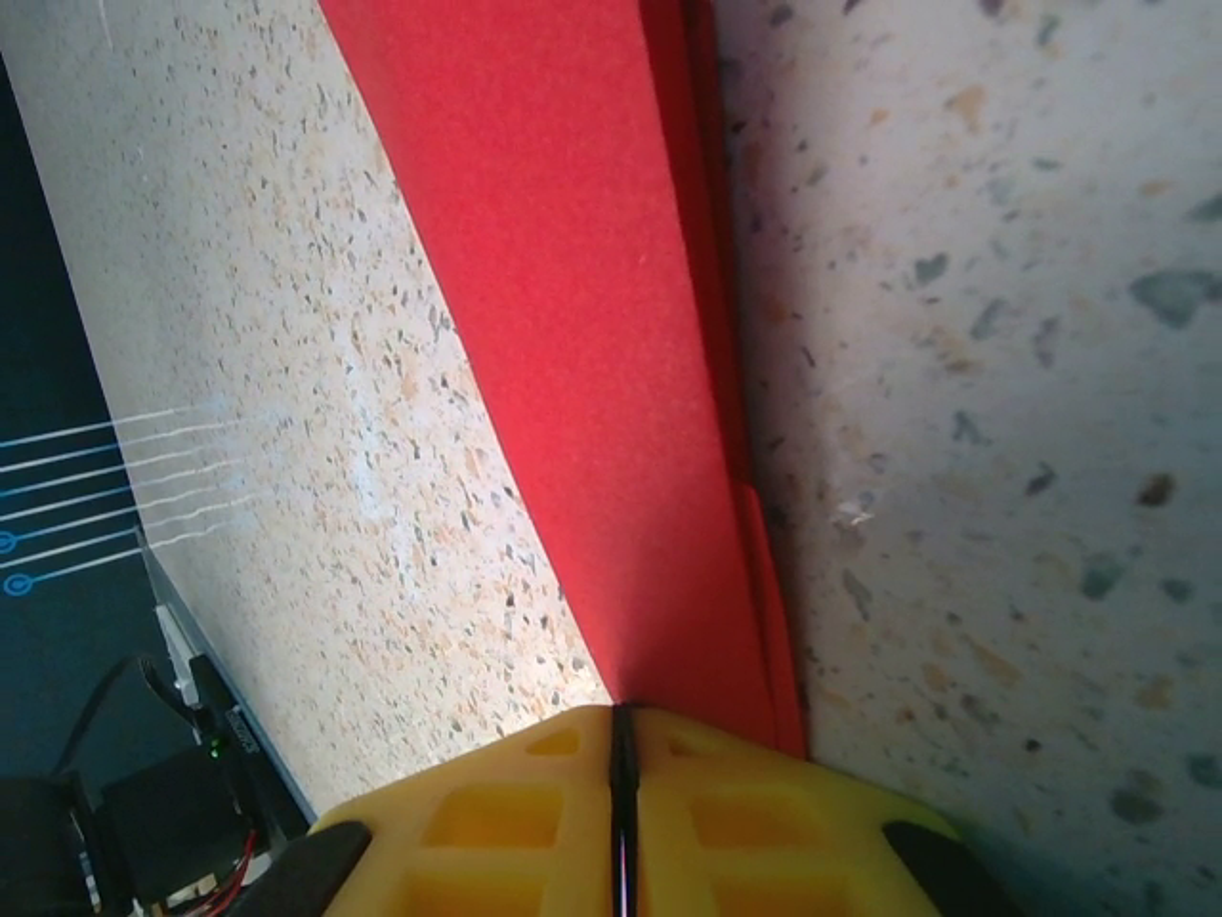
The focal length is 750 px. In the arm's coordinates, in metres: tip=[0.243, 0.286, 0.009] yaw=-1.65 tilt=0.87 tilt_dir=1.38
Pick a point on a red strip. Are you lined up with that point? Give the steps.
Red strip: pixel (592, 285)
Where the gripper would land, going straight down: (651, 727)
Error right in the picture ≈ -0.002 m
Error up in the picture ≈ 0.055 m
Picture right, in the arm's axes = (cos(yaw), sin(yaw)) = (cos(-1.65), sin(-1.65)) = (-0.079, -0.997)
Picture up, in the arm's axes = (-sin(yaw), cos(yaw)) = (0.997, -0.079)
Move = error right × picture right + error up × picture up = -0.002 × (-0.079, -0.997) + 0.055 × (0.997, -0.079) = (0.055, -0.002) m
New position = tip + move = (0.243, 0.286) + (0.055, -0.002) = (0.298, 0.284) m
Distance to move = √(0.055² + (-0.002)²) = 0.055 m
Lined up (within 0.02 m)? 0.055 ≥ 0.02, so no
